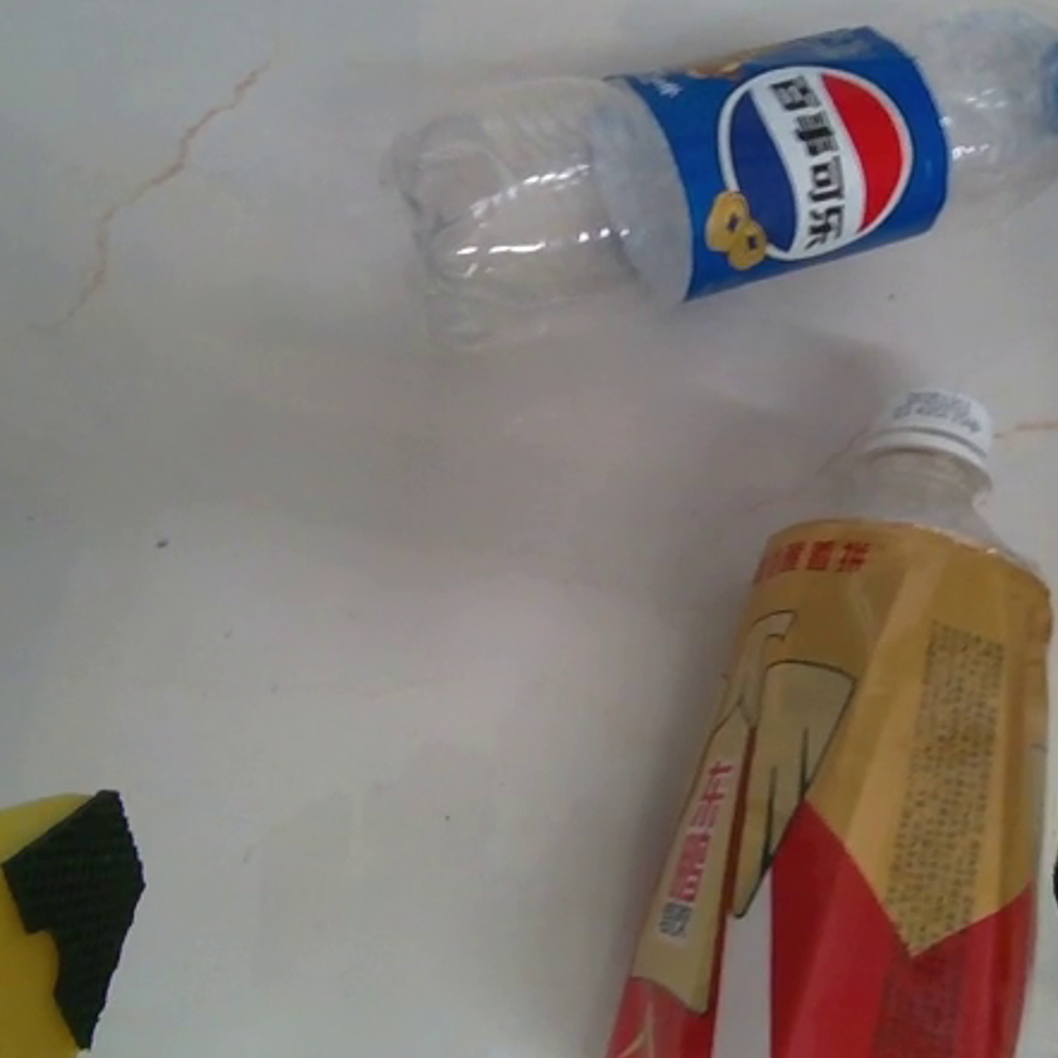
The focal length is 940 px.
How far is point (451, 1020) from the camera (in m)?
0.208
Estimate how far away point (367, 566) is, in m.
0.237
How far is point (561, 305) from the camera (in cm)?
24.1
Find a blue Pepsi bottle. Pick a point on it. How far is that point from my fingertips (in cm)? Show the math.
Where the fingertips would meet: pixel (591, 839), depth ≈ 9.4 cm
Blue Pepsi bottle: pixel (566, 197), depth ≈ 21.9 cm
Ahead = object depth − fingertip depth = 21.9 − 9.4 = 12.5 cm
Right of the fingertips ≈ -0.4 cm
Down from the fingertips ≈ -10.3 cm
Distance = √(ahead² + right² + down²) = √(12.5² + (-0.4)² + (-10.3)²) = 16.2 cm
